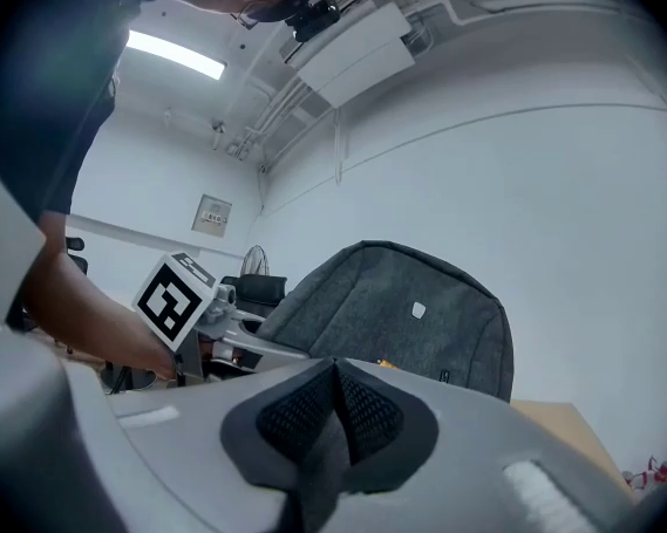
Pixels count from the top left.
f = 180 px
1. The spot at (x=179, y=277) or the spot at (x=372, y=198), farther from camera?
the spot at (x=372, y=198)
2. Guess how far the spot at (x=229, y=148) is from the lens. (in centimeters)
~208.8 cm
3. What depth does the camera see the spot at (x=263, y=288) at in centimeters?
~91.2 cm
4. Does the spot at (x=354, y=124) appear deeper in the image than the spot at (x=194, y=245)? Write 1 for yes and 0 for no.
0
